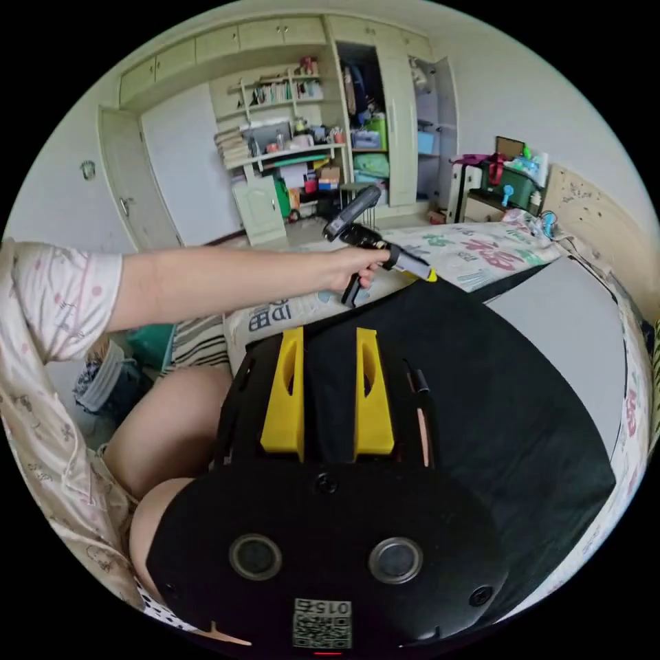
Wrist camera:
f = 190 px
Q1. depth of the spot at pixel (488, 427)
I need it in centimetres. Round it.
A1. approximately 20cm

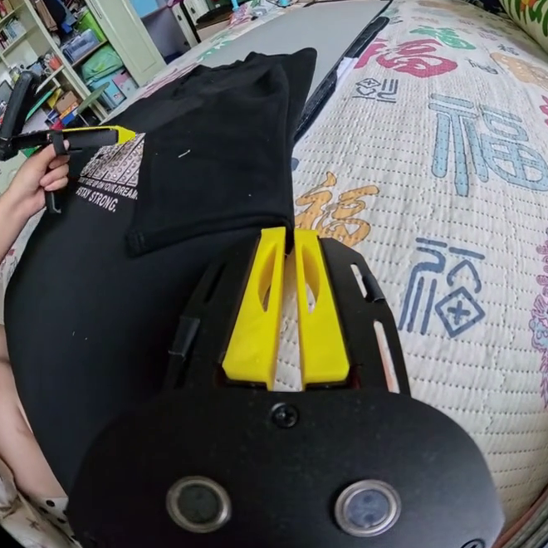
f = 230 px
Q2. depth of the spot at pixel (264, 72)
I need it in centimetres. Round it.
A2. approximately 33cm

